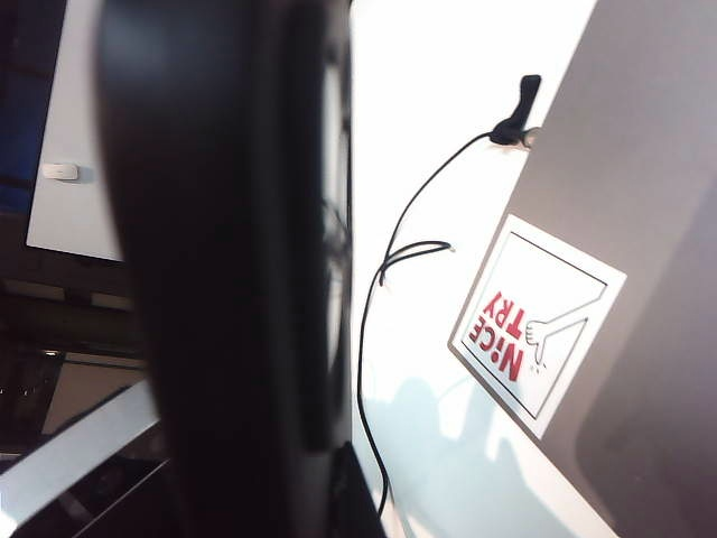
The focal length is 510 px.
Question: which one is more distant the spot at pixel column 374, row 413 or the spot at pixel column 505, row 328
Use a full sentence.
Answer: Looking at the spot at pixel column 374, row 413 and the spot at pixel column 505, row 328, the one further back is the spot at pixel column 374, row 413.

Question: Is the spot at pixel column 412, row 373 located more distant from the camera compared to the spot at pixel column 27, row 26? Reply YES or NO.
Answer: NO

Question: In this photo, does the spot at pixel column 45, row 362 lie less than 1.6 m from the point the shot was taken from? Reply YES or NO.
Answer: NO

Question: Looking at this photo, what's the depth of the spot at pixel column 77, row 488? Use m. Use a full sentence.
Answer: The range from the camera to the spot at pixel column 77, row 488 is 0.164 m.

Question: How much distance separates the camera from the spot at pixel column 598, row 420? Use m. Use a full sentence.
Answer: In this image, the depth of the spot at pixel column 598, row 420 is roughly 0.225 m.

